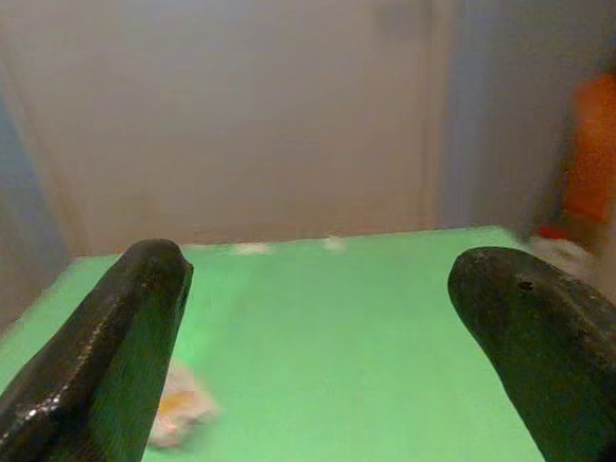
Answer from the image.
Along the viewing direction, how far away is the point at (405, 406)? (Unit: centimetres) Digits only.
31.1
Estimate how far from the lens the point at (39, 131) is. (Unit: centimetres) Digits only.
86.0
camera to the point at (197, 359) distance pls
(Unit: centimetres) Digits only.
37.6
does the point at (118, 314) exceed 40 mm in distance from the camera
Yes.
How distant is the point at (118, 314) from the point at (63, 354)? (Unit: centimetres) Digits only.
1.0
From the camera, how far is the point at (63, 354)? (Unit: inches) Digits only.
2.4
